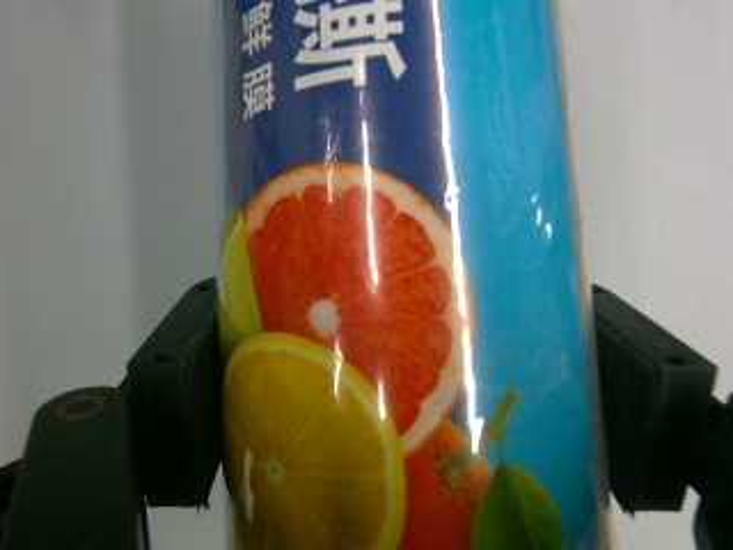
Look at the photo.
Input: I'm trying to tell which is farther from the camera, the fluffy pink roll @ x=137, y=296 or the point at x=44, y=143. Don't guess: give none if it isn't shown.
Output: none
